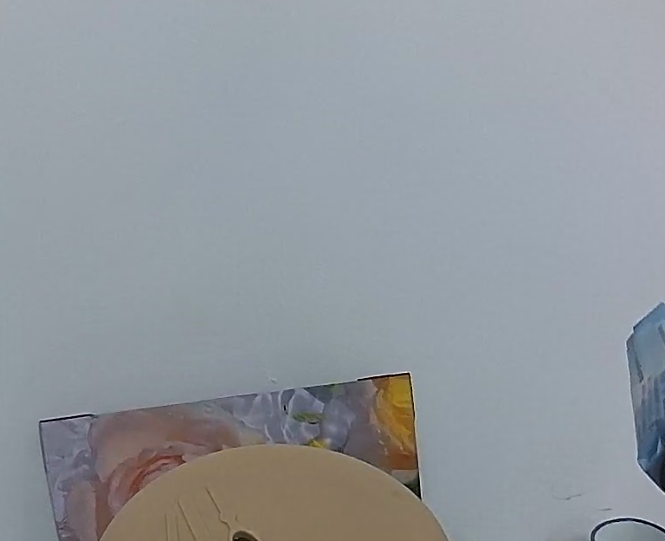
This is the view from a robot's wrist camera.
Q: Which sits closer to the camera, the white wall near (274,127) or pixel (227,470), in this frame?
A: pixel (227,470)
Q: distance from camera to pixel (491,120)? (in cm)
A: 50.9 centimeters
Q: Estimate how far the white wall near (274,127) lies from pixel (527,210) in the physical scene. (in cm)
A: 26.4 centimeters
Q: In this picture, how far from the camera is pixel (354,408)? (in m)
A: 0.416 meters
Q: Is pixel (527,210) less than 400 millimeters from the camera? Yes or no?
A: no
